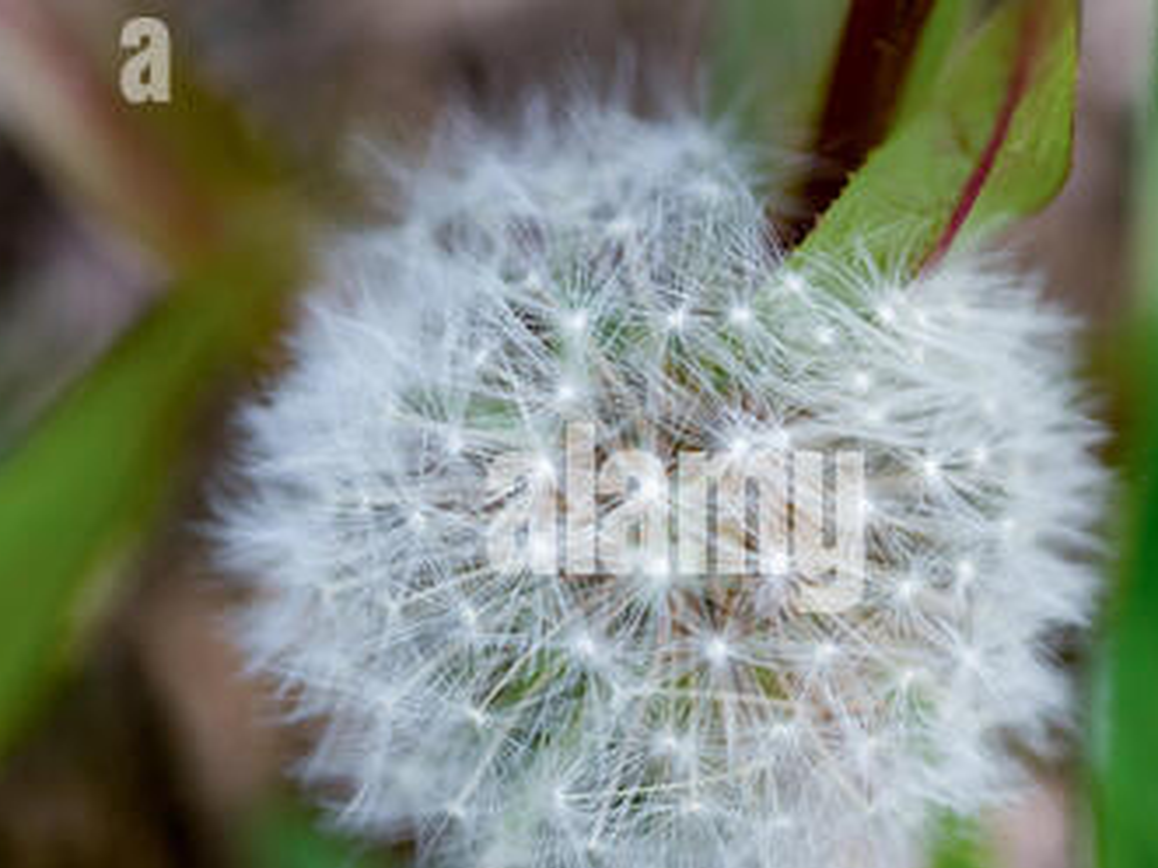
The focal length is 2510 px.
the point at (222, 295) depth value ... 15.4 cm
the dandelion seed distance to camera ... 12.0 cm
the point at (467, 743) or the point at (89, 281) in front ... The point at (467, 743)
